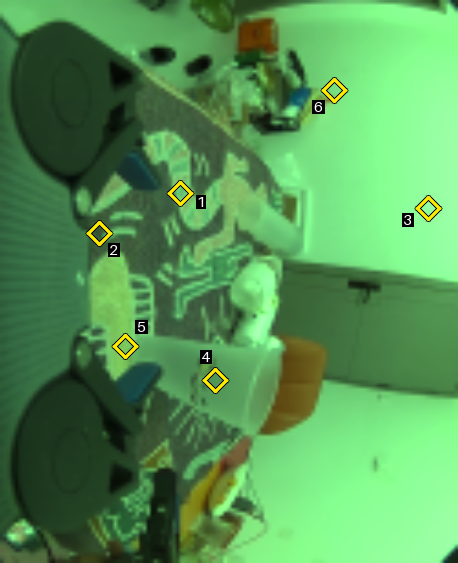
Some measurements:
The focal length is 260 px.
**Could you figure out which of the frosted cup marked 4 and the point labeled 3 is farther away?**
The point labeled 3.

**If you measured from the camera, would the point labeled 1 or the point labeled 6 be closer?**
The point labeled 1.

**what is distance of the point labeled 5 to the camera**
About 0.256 m.

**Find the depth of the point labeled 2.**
About 0.210 m.

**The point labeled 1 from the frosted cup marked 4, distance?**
About 0.215 m.

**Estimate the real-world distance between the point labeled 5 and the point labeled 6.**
About 2.097 m.

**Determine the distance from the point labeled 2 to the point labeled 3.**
About 1.872 m.

